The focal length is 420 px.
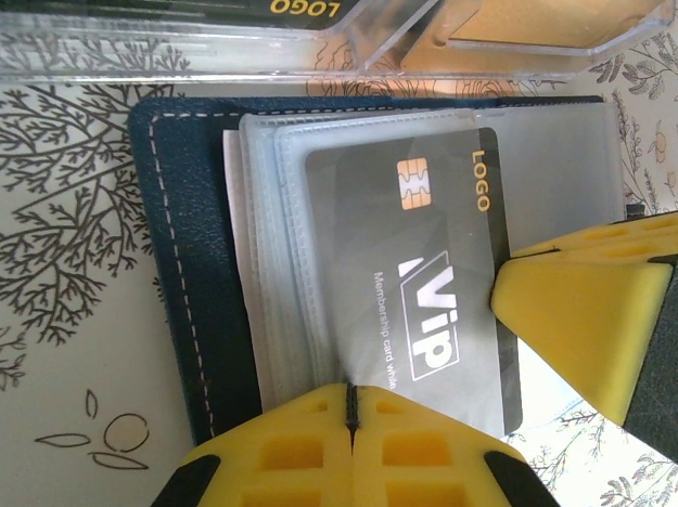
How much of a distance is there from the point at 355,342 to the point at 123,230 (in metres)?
0.051

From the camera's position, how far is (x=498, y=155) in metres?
0.111

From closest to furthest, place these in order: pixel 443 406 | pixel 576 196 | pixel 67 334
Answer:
pixel 67 334, pixel 443 406, pixel 576 196

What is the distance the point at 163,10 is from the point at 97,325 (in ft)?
0.186

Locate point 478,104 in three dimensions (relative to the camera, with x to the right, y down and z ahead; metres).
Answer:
(0.041, -0.044, 0.123)

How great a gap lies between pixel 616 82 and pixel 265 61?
0.153 meters

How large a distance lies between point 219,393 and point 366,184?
0.169 ft

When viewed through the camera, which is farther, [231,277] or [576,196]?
[576,196]

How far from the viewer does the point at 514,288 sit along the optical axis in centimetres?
10.5

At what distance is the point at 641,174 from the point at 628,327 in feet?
0.444

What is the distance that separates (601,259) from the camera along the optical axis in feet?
0.288

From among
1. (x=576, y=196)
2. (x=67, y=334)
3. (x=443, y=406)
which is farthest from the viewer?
(x=576, y=196)

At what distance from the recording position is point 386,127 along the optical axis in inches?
3.63

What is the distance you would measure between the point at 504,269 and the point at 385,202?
4.0cm

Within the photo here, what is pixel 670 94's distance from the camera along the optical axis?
0.636ft

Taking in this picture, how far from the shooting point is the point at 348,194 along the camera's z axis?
0.088 metres

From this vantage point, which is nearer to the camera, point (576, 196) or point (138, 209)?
point (138, 209)

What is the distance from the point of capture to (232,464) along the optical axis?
0.062 meters

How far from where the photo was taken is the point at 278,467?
7.1 cm

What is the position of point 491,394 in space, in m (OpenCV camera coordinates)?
(0.043, 0.040, 0.117)

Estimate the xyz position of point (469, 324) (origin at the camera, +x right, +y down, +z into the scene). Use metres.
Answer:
(0.034, 0.018, 0.109)

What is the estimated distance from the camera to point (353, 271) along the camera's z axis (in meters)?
0.091

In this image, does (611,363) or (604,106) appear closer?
(611,363)
